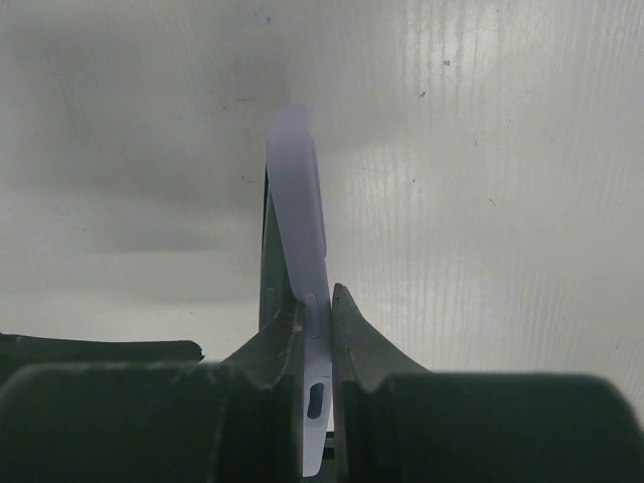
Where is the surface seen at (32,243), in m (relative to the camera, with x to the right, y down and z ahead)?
(-0.189, -0.002, 0.253)

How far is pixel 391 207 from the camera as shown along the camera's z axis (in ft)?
0.703

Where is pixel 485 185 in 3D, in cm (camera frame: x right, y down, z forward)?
(8.4, -3.1, 20.2)

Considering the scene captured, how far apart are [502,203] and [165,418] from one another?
209mm

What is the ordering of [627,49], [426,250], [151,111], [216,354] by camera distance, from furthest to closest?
[216,354] > [426,250] > [151,111] > [627,49]

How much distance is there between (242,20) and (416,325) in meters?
0.198

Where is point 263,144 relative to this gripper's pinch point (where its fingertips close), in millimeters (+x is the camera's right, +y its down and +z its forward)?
(-30, -70, 54)

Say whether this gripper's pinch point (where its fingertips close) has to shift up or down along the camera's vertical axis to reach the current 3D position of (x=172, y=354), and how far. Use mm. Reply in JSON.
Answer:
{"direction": "down", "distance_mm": 31}

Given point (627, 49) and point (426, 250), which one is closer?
point (627, 49)

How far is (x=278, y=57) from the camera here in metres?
0.181

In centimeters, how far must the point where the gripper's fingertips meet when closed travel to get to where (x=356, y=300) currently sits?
10.4

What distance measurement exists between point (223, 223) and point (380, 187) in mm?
93

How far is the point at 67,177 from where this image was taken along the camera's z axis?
0.738 feet

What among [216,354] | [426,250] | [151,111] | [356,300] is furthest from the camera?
[216,354]

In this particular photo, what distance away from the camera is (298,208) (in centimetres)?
10.5

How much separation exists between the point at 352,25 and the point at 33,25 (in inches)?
5.93

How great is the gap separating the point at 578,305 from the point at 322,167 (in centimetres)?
17.4

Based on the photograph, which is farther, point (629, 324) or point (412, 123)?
point (629, 324)

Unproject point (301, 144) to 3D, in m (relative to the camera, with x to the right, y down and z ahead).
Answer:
(-0.006, -0.026, 0.099)

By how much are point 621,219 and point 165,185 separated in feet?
0.809

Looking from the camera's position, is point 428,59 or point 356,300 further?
point 356,300

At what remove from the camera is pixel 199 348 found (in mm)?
189

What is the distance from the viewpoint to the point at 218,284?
0.254m

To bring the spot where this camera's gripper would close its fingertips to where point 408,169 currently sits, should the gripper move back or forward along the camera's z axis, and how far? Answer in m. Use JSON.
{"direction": "forward", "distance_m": 0.053}

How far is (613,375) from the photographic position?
0.259 meters

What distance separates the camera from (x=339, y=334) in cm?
9.8

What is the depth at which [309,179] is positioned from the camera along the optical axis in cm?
10.2
